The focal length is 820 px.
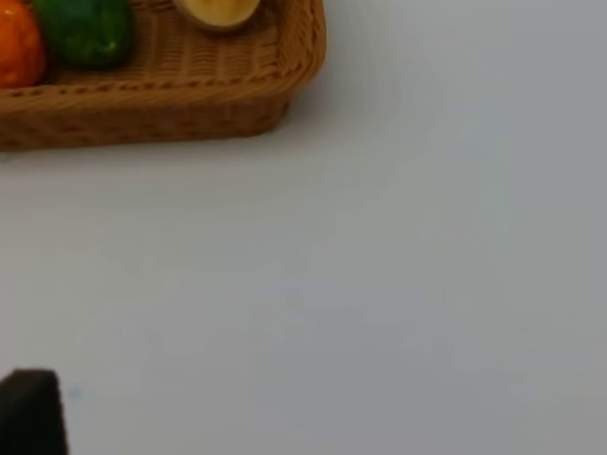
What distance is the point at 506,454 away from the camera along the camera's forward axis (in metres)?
0.398

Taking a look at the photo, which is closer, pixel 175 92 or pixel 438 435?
pixel 438 435

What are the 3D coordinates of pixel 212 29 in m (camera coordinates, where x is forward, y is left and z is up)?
(0.599, 0.066, 0.144)

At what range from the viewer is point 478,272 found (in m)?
0.469

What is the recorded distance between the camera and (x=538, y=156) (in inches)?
20.75

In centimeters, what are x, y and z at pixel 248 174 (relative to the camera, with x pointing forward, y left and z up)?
(53.1, 3.5, 3.4)

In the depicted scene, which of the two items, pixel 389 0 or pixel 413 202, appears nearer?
pixel 413 202

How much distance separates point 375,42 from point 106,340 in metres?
0.302

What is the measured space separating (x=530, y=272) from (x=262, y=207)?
0.165 m

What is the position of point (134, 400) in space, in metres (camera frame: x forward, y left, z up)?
(0.430, 0.085, -0.087)

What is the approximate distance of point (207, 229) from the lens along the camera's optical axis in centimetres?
50.2

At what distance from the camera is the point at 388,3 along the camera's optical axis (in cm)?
64.8

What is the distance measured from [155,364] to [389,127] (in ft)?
0.733

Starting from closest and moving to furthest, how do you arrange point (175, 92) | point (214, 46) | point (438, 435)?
point (438, 435), point (175, 92), point (214, 46)

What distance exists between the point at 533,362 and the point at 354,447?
104 mm

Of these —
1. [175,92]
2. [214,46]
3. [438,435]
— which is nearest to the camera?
[438,435]

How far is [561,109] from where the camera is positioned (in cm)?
55.6

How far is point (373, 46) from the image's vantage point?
612 mm

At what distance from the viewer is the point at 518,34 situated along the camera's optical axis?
612 millimetres

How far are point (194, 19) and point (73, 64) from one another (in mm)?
89

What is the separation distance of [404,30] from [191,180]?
0.212 meters

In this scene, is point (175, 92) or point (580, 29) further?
point (580, 29)

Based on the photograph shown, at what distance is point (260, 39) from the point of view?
24.14 inches
